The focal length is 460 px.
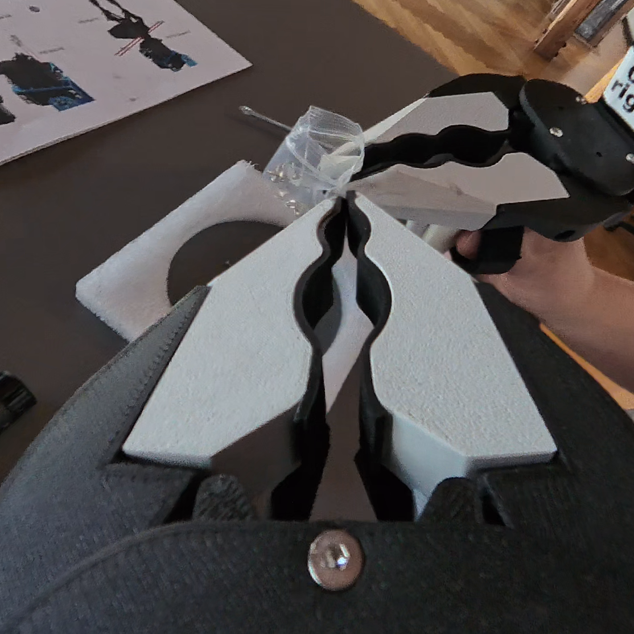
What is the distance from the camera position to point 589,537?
59 mm

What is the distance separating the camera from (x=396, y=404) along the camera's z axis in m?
0.07

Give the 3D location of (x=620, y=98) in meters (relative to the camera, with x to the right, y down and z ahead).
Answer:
(0.148, -0.107, 0.198)

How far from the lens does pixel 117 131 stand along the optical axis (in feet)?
0.82

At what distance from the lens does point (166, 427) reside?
7.4cm

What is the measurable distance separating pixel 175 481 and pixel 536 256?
232 millimetres

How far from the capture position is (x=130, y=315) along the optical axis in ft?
0.65

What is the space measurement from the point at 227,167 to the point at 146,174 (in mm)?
47

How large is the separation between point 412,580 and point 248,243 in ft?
0.70

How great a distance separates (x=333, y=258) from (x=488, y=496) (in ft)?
0.26

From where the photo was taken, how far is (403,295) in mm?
92

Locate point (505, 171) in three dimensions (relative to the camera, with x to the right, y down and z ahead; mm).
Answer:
(76, -60, 173)

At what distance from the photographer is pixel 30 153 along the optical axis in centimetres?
22.4

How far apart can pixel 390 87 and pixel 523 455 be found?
39.7 cm

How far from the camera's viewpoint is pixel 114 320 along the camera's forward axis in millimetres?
195

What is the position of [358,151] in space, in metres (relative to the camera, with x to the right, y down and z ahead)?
(0.014, -0.055, 0.143)

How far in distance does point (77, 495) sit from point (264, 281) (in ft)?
0.16

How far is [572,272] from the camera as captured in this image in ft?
0.84
